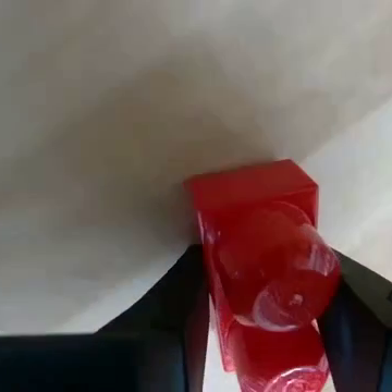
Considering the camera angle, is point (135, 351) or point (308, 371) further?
point (308, 371)

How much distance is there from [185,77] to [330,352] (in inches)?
2.91

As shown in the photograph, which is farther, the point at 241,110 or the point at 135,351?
the point at 241,110

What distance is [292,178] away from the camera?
89 millimetres

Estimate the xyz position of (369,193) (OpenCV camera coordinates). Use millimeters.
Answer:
(60, -1, 117)

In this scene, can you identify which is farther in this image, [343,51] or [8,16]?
[343,51]

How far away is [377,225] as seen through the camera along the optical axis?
0.410ft

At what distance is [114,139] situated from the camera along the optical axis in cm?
8.8

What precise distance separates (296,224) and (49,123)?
60mm

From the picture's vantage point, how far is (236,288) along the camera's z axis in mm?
73

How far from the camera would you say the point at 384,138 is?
0.359 feet

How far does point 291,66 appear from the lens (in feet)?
0.300

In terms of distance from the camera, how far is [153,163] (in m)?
0.093

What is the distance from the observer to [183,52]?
83 mm

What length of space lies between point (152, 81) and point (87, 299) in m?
0.064

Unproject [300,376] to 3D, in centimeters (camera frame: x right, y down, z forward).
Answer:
(2.5, 4.2, 8.1)

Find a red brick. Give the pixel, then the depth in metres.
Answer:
[263, 256], 0.071 metres

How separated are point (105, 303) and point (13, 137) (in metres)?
0.054
